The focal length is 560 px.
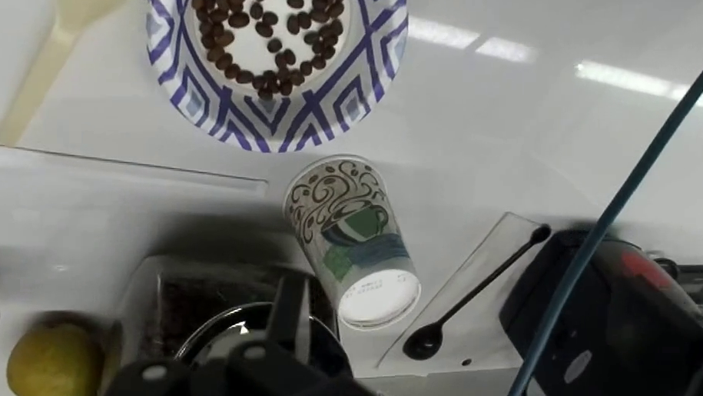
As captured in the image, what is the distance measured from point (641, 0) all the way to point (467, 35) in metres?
0.140

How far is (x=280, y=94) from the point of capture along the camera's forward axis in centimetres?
38.0

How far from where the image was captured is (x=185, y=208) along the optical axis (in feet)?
1.392

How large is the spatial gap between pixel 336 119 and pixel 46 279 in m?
0.256

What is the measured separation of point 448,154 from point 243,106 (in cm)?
18.0

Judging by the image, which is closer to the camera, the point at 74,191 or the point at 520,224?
the point at 74,191

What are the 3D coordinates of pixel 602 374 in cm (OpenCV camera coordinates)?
(21.4, 15.1, 47.2)

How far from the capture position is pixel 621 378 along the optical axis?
454 millimetres

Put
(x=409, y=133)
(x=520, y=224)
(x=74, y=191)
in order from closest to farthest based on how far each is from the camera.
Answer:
(x=74, y=191)
(x=409, y=133)
(x=520, y=224)

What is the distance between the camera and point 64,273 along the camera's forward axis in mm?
428

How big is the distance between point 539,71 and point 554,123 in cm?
5.5

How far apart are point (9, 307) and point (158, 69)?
9.87 inches

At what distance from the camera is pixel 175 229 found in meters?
0.432

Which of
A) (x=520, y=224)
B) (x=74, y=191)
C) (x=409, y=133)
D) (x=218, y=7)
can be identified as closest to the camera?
(x=218, y=7)

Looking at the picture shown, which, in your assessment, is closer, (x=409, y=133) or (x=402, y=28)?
(x=402, y=28)

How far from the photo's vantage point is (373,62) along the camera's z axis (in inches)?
14.21

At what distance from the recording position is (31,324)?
17.67 inches

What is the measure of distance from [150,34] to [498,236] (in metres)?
0.363

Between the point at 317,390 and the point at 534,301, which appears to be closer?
the point at 317,390

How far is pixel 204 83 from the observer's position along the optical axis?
0.346 meters

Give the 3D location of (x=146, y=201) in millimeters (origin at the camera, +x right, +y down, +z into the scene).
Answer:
(-149, 3, 411)

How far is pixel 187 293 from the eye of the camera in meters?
0.380

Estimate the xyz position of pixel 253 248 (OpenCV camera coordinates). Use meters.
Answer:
(-0.080, 0.042, 0.465)
